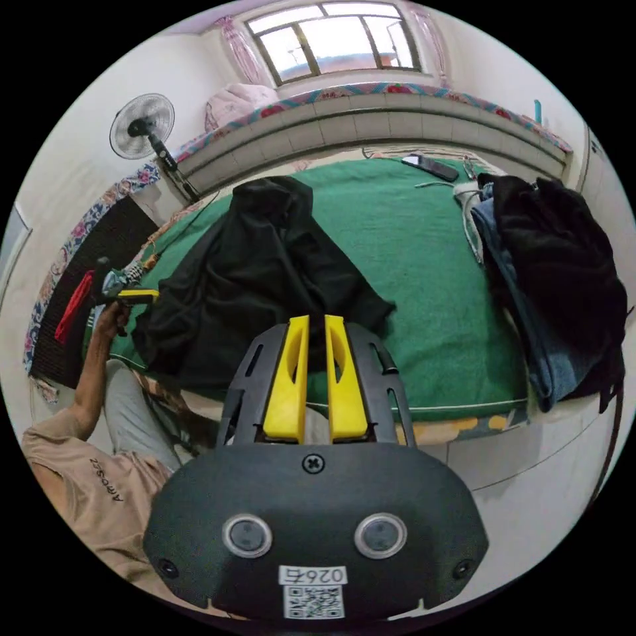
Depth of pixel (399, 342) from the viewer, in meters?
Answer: 0.241 m
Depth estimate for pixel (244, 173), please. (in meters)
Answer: 1.139 m
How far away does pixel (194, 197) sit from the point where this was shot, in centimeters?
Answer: 107.7 cm
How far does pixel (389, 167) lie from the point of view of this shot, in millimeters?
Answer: 439 mm
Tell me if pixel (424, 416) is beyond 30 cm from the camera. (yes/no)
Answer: no
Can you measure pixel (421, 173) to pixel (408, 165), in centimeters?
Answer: 5.7 cm
